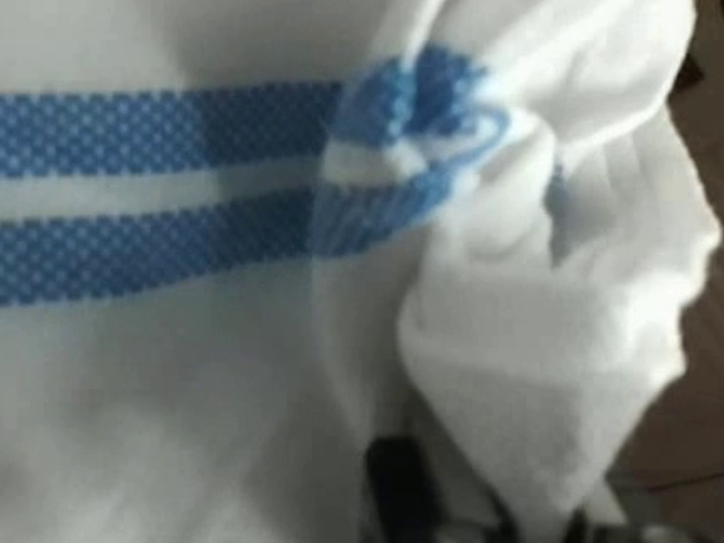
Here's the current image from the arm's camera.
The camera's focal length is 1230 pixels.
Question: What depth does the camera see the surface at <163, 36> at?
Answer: Around 166mm.

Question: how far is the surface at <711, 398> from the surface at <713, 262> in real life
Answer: roughly 61mm

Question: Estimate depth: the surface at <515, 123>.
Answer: It's roughly 155mm from the lens.

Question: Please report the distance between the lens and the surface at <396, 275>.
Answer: The depth is 155mm.

